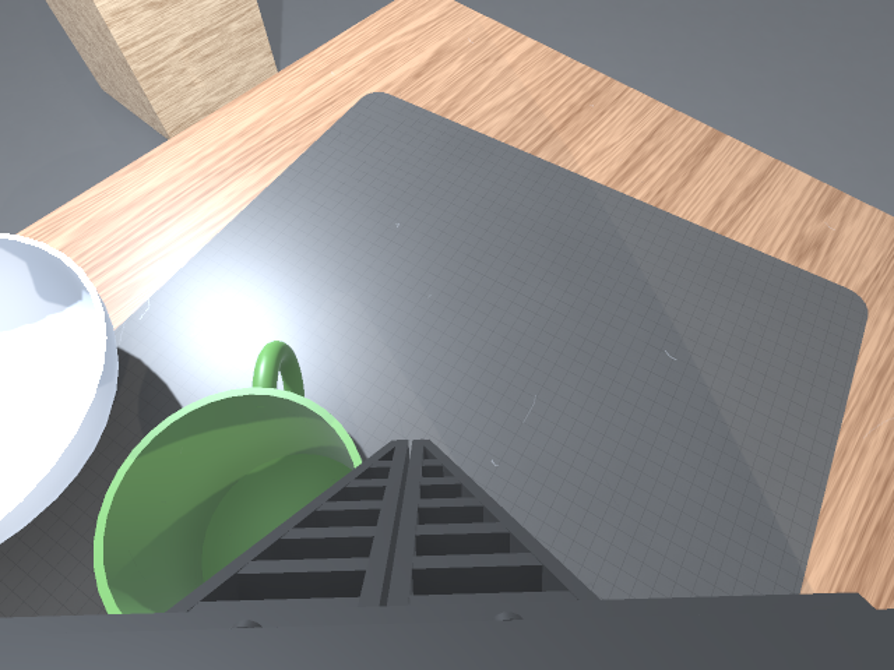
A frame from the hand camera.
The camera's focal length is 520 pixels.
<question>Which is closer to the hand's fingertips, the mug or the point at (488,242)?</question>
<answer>The mug</answer>
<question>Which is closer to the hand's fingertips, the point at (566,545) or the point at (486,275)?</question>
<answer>The point at (566,545)</answer>
